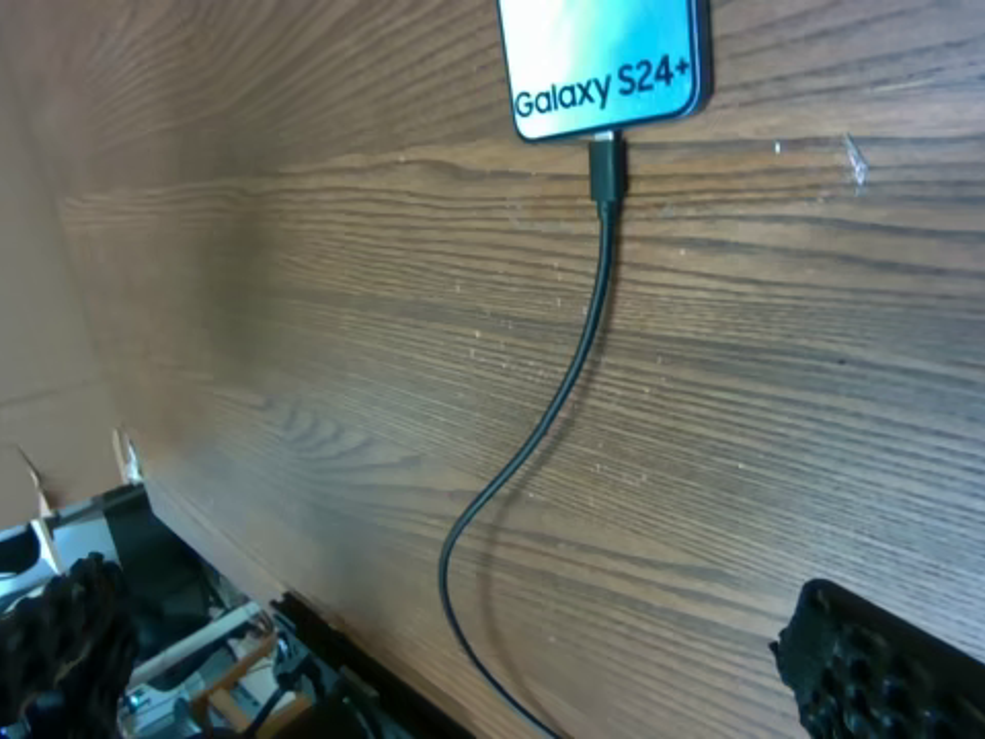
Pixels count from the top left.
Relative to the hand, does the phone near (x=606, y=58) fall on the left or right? Right.
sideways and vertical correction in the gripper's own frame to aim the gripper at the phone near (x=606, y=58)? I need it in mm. Right: 41 millimeters and up: 72 millimeters.
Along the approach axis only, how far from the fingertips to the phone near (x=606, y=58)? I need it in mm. 156 millimeters.
